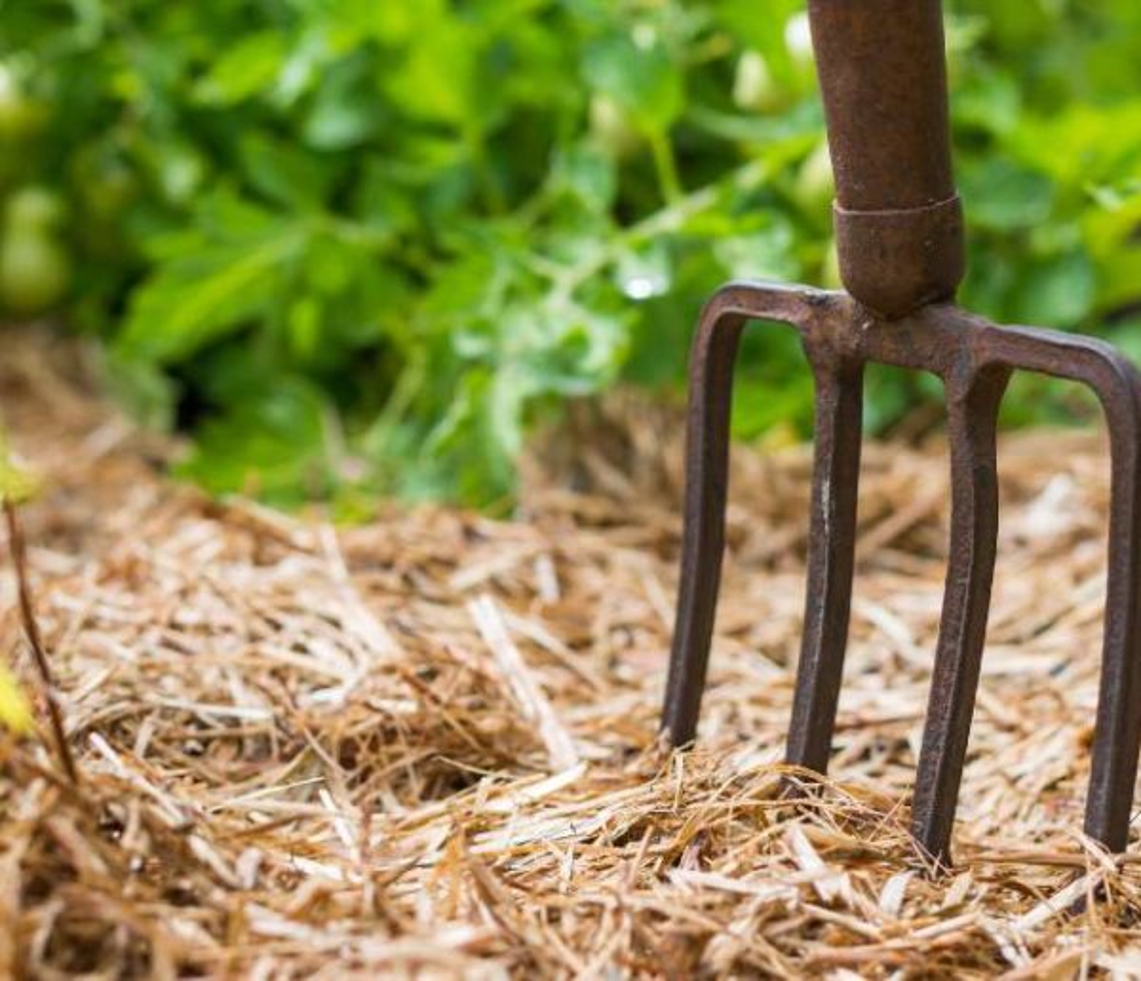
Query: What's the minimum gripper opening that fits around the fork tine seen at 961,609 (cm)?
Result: 1.7 cm
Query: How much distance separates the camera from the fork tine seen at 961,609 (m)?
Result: 1.020 m
